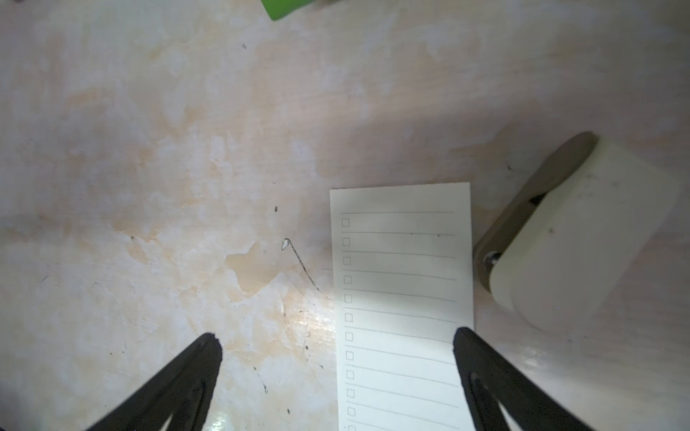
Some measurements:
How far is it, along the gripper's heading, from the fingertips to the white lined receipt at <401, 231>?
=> It's 48mm.
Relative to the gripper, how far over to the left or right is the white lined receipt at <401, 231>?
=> From here, 33mm right.
